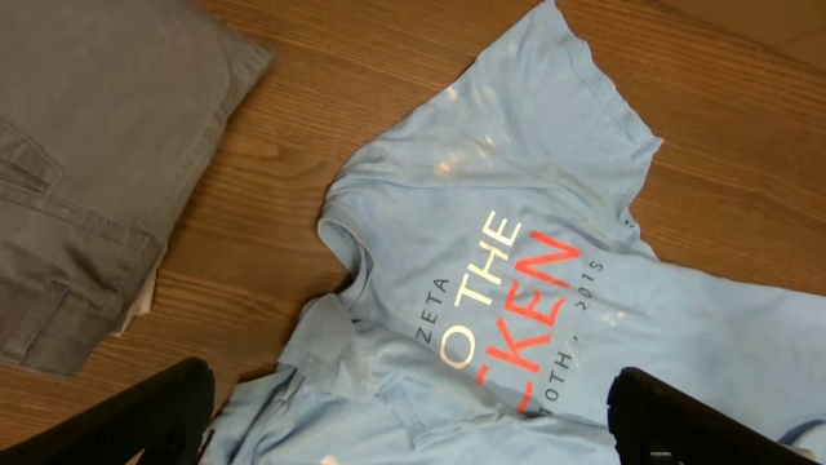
What's the sideways direction that gets the gripper in line with the grey garment at <130, 75>? -> Left.
If a person carried the grey garment at <130, 75> to the T-shirt at <514, 297>, would they be moving it farther from the camera or closer to the camera? -> Farther.
To end up at the grey garment at <130, 75>, should the T-shirt at <514, 297> be nudged left or right? -> Left.
